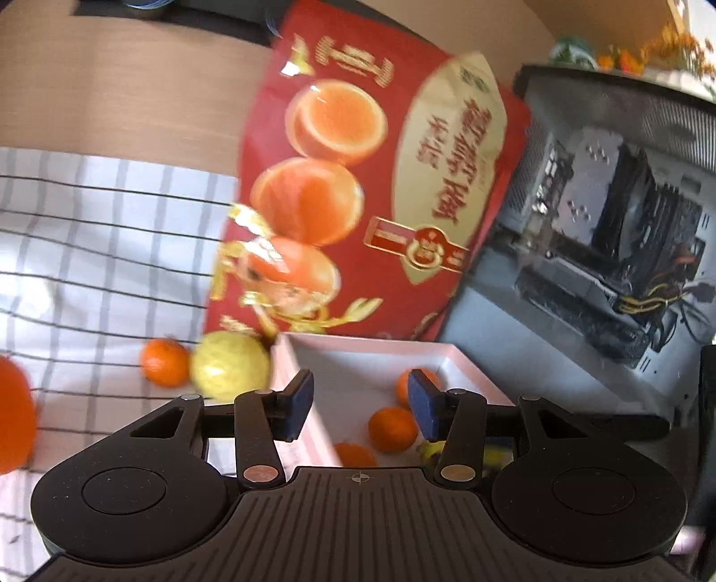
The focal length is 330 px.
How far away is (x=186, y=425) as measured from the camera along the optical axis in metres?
0.073

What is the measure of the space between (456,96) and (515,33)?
0.261 m

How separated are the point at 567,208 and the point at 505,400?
0.680 ft

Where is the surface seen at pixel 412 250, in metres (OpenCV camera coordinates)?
(0.049, -0.041, 0.300)

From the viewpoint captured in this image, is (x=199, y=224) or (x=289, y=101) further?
(x=199, y=224)

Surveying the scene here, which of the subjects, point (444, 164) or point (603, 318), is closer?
point (444, 164)

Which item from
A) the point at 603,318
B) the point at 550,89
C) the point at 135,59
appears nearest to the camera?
the point at 135,59

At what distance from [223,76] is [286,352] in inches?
10.42

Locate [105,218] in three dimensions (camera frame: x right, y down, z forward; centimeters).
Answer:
(-25.0, -7.6, 25.5)

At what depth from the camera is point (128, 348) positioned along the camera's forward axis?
253 mm

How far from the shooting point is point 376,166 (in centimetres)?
26.1

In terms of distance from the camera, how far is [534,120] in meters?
0.324

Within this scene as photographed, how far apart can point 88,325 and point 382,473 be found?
11.44 inches

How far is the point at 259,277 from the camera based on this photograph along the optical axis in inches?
11.14

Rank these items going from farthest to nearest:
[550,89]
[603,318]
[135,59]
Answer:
[603,318]
[550,89]
[135,59]

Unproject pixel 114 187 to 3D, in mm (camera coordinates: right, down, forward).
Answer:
(-236, -103, 247)

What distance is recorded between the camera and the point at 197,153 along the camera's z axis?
0.916 ft

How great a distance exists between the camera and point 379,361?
320mm

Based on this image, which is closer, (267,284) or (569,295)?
(267,284)

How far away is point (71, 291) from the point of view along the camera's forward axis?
210mm

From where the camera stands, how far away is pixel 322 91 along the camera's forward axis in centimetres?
23.3

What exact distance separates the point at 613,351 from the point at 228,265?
0.471m

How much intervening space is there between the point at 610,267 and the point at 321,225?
300 millimetres
